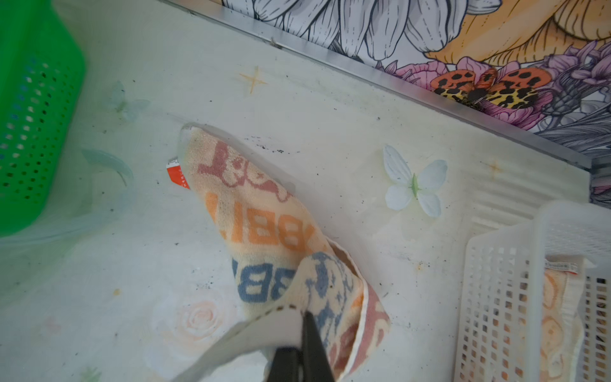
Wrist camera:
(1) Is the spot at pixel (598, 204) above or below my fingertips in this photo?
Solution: The spot at pixel (598, 204) appears above the fingertips in the photo.
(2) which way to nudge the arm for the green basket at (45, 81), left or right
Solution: Left, no doubt.
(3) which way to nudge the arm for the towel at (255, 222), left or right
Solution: Left, no doubt.
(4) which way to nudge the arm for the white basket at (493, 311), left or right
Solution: Right, no doubt.
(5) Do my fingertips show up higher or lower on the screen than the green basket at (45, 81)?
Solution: The fingertips are lower in the picture.
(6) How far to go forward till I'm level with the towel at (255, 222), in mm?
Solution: 138 millimetres or so.
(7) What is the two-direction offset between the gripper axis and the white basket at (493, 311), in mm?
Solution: It's 216 millimetres right and 119 millimetres down.
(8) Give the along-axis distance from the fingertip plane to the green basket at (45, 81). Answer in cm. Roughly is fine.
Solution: Approx. 15 centimetres.
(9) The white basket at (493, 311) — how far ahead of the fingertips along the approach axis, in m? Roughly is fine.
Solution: About 0.10 metres.
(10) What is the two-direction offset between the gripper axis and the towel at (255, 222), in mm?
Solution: The gripper should go 46 millimetres left and 36 millimetres down.
